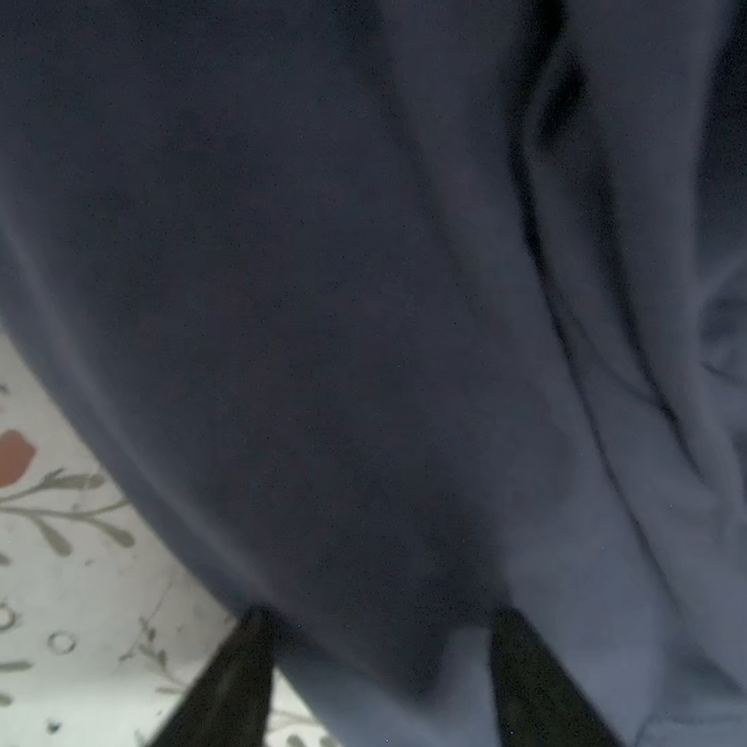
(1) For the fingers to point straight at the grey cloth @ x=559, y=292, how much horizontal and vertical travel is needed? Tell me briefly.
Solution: 0.031 metres right and 0.063 metres up in the gripper frame.
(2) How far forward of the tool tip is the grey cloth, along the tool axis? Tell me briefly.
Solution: 0.018 metres ahead.
